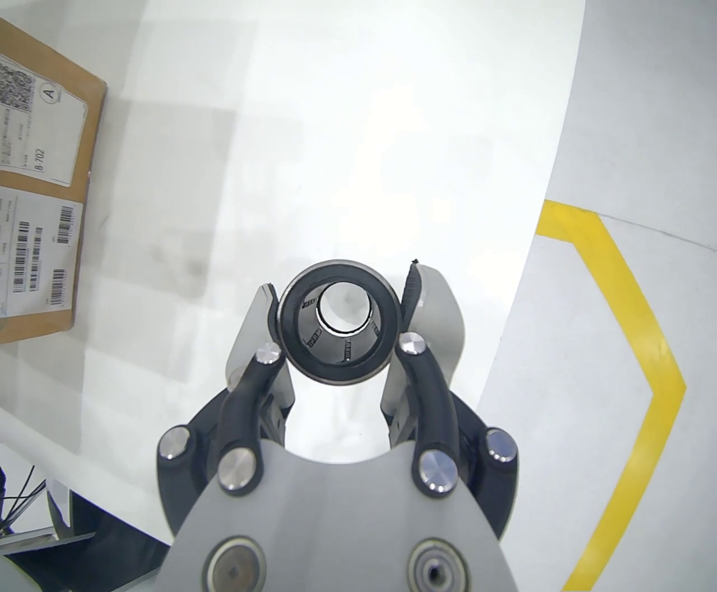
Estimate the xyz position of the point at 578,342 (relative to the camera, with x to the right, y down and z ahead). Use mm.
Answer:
(666, 172, 726)

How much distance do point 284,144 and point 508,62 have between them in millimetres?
171

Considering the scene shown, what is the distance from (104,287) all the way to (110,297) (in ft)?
0.04

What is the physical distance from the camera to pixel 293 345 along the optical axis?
0.347ft

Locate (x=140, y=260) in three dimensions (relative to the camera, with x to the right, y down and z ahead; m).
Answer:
(-0.181, -0.019, 0.230)

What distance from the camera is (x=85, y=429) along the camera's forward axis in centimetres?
25.3

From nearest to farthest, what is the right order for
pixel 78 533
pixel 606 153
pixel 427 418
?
pixel 427 418
pixel 78 533
pixel 606 153

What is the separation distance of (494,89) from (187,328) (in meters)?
0.30

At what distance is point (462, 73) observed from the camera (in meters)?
0.18

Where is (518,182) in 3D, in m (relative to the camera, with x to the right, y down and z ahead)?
(0.119, -0.069, 0.178)

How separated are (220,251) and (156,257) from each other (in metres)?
0.06

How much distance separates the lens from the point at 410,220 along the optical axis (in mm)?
192

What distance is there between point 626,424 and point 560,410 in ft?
0.69

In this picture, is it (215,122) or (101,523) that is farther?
(101,523)

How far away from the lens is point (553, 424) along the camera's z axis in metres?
0.74

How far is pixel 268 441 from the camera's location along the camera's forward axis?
0.212 feet

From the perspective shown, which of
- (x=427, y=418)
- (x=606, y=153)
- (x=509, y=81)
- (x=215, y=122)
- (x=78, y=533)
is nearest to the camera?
(x=427, y=418)

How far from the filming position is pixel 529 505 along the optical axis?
2.481 ft

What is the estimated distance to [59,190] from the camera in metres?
0.21

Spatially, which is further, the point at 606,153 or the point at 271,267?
the point at 606,153

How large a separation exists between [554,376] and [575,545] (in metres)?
0.59

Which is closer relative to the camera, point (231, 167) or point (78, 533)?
point (231, 167)

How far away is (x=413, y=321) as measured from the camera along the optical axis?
0.319 ft
